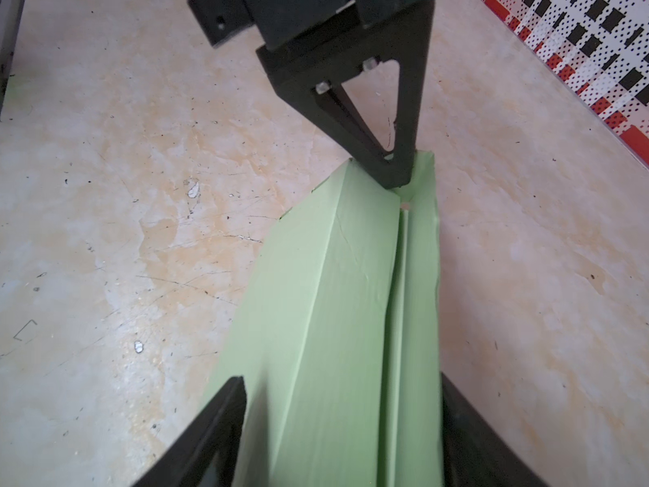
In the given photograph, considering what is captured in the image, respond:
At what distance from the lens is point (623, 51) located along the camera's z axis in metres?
0.383

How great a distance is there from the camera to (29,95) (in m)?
0.274

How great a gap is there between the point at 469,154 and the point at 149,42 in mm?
405

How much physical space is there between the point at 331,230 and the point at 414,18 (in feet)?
0.256

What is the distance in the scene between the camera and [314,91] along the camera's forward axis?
11.6cm

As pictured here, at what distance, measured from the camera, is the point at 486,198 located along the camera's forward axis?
290 mm

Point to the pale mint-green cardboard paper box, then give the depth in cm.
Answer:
(337, 316), 10.3 cm

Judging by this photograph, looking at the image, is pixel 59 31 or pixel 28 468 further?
pixel 59 31

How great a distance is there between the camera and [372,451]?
83 millimetres

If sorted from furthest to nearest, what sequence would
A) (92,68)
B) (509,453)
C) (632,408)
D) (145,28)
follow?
1. (145,28)
2. (92,68)
3. (632,408)
4. (509,453)

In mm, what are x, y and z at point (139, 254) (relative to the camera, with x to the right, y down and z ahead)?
(-146, 8, 220)

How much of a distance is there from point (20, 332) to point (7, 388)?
32 mm

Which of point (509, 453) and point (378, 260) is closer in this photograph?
point (509, 453)

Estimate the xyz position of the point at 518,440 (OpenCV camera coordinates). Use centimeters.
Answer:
(13.9, 13.2, 19.5)

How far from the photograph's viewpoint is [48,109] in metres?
0.269

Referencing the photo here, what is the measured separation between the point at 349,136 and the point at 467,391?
0.195 meters

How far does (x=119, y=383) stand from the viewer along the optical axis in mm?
183

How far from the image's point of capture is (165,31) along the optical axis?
1.126 feet
